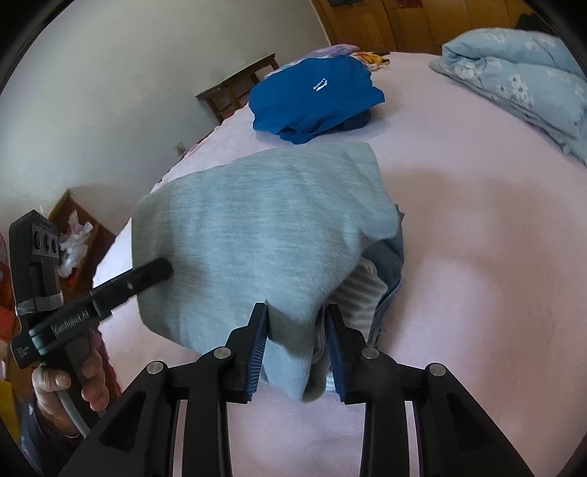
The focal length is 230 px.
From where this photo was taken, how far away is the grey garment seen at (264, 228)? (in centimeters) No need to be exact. 13 centimeters.
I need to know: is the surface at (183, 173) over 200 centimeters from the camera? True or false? False.
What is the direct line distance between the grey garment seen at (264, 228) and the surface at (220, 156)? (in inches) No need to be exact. The distance is about 21 inches.
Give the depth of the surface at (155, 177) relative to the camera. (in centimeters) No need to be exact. Close to 140 centimeters.
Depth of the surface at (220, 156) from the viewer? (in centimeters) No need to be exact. It's roughly 56 centimeters from the lens.
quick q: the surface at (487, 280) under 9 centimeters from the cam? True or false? False.
